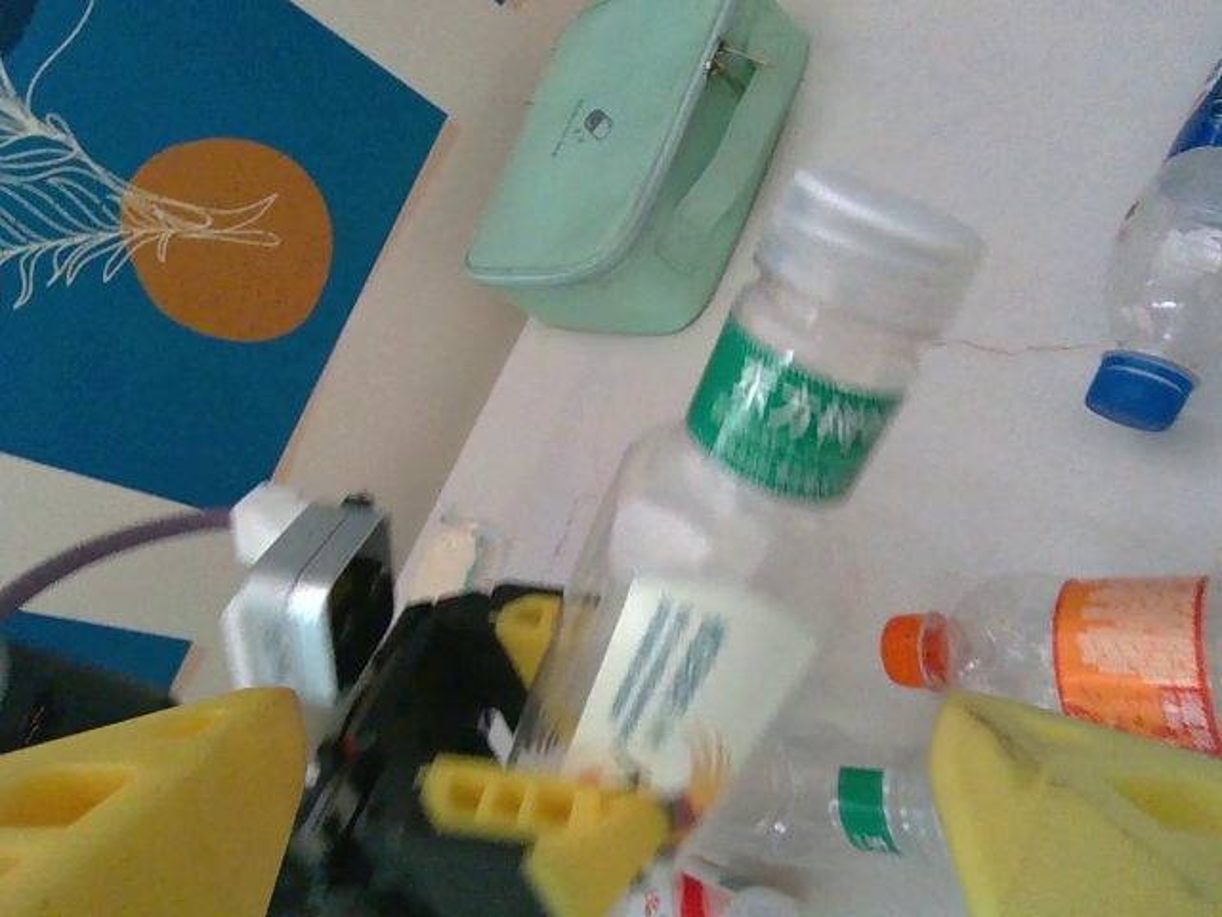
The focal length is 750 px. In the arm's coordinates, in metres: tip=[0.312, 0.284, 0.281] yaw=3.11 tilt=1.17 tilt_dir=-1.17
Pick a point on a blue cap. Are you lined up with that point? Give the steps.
Blue cap: at (1138, 390)
Where the gripper would land, going straight down: (1151, 833)
Gap right in the image ≈ 0.049 m
Gap up in the image ≈ 0.139 m
Image right, in the arm's axes = (cos(yaw), sin(yaw)) = (cos(3.11), sin(3.11)) = (-1.000, 0.032)
Image up, in the arm's axes = (-sin(yaw), cos(yaw)) = (-0.032, -1.000)
Move = gap right × image right + gap up × image up = 0.049 × (-1.000, 0.032) + 0.139 × (-0.032, -1.000) = (-0.053, -0.137) m
Goal = tip + move = (0.312, 0.284) + (-0.053, -0.137) = (0.259, 0.147) m
Length of the move = √((-0.053)² + (-0.137)²) = 0.147 m
Lined up (within 0.02 m)? 0.147 ≥ 0.02, so no
